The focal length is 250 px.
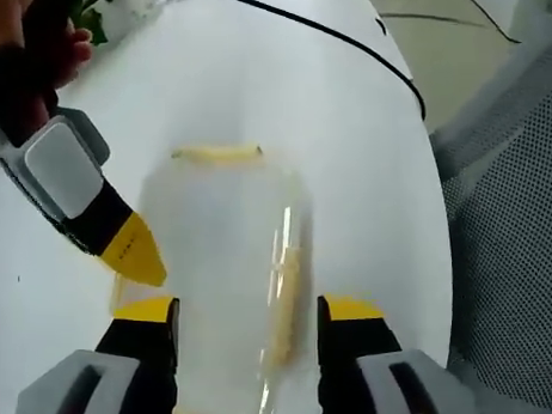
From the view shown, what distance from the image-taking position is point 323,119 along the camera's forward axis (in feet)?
0.78

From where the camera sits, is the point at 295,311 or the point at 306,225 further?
the point at 306,225

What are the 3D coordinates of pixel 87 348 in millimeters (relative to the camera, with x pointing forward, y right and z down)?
(203, -216, 179)

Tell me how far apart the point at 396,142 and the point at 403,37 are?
1.62 metres

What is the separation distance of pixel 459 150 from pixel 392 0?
6.987ft

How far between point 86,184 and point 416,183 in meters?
0.23

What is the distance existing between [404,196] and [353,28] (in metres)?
0.25

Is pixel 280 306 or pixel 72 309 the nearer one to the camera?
pixel 280 306

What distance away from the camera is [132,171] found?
26.7 centimetres

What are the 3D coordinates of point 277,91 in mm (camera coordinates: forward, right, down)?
(259, 3, -126)

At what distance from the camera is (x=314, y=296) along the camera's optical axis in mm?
188

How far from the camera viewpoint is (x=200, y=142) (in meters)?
0.26

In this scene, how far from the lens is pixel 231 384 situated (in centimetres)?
17.4

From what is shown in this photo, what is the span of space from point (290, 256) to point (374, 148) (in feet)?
0.40

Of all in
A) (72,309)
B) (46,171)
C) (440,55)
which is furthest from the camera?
(440,55)

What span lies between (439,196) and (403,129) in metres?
0.07

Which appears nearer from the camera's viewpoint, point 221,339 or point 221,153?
point 221,339

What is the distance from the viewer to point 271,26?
0.30 meters

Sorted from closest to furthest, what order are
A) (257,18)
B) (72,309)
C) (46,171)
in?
(46,171) → (72,309) → (257,18)

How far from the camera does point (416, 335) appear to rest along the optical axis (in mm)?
159

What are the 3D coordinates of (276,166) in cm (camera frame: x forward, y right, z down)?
(23.0, 0.1, -3.6)

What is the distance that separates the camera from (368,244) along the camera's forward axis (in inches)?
7.56

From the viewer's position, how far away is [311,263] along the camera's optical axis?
197mm
